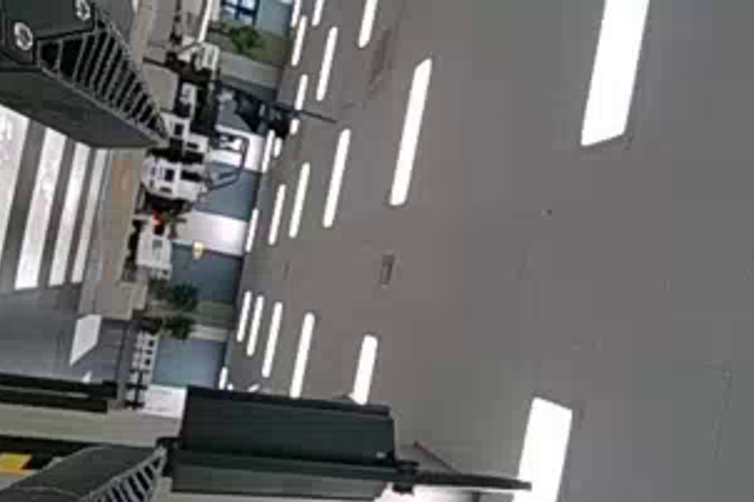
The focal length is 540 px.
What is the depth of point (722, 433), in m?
1.622
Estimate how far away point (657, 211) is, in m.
1.994
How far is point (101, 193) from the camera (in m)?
5.724
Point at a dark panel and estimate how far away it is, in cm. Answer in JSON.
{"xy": [283, 443], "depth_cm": 170.1}
